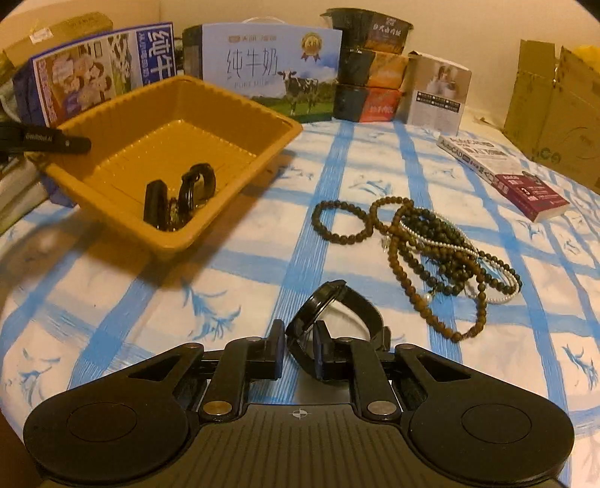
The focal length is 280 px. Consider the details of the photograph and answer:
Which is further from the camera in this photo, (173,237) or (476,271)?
(476,271)

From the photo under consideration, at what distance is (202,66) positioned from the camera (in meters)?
0.324

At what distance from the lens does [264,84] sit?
0.401 metres

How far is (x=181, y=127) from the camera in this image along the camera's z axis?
1.146 ft

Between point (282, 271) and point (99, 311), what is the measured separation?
0.152 metres

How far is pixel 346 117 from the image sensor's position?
21.03 inches

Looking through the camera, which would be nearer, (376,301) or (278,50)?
(376,301)

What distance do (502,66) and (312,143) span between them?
1134 mm

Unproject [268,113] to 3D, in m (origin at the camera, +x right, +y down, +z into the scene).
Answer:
(-0.041, -0.193, 0.335)

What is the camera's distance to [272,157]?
270mm

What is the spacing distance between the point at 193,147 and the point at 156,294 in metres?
0.226

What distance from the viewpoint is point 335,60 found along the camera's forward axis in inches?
17.14

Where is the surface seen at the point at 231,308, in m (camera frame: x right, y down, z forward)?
(-0.047, 0.034, 0.190)

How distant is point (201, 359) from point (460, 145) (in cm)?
56.4

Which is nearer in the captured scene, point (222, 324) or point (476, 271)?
point (222, 324)

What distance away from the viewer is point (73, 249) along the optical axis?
22.1 centimetres

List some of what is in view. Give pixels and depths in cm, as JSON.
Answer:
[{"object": "blue-checked white tablecloth", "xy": [375, 157], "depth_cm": 39.5}, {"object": "black watch", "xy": [333, 315], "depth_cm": 18.3}, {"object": "book", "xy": [503, 169], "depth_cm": 39.8}]

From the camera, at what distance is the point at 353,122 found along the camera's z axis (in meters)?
0.522
